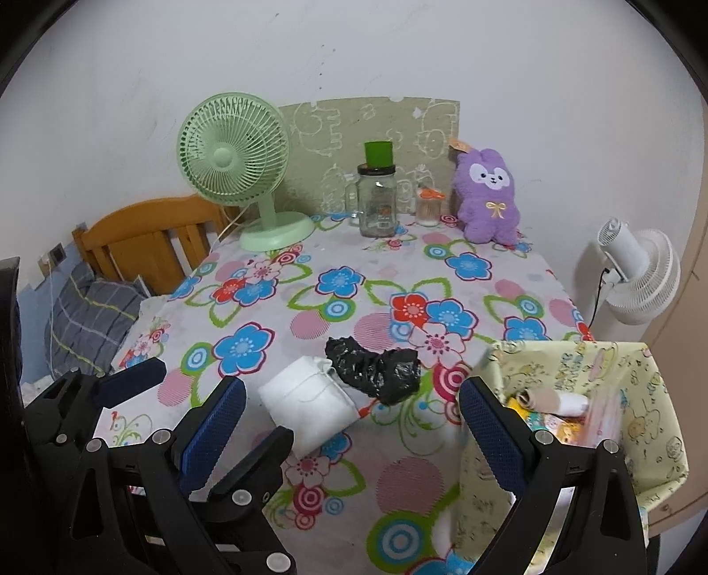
> Tell me how far into the scene the white soft packet at 310,398 sits, measured from the camera. [inches]
9 in.
> Please identify which of the crumpled black plastic bag at 376,372 and the point at 359,83 is nearest the camera.
The crumpled black plastic bag at 376,372.
> Between the yellow fabric basket at 571,350 and the purple plush toy at 487,199, which is further from where the shot was taken?
The purple plush toy.
> Tell me how far into the scene the point at 351,214 sits, measured from the camera. [inches]
25 in.
